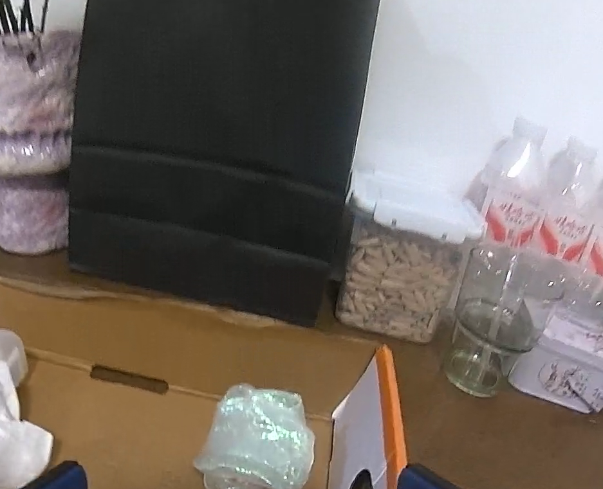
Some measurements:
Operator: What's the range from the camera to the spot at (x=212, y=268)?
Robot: 0.429 m
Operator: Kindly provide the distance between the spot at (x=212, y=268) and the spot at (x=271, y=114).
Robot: 0.150 m
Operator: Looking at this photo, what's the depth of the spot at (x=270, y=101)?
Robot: 0.371 m
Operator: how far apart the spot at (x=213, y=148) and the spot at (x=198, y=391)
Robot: 0.200 m
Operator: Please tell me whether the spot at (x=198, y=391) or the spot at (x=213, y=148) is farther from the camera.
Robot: the spot at (x=213, y=148)
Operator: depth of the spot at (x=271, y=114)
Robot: 0.375 m
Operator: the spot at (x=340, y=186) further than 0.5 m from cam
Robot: no
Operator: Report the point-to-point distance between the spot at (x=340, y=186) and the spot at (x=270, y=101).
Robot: 0.087 m
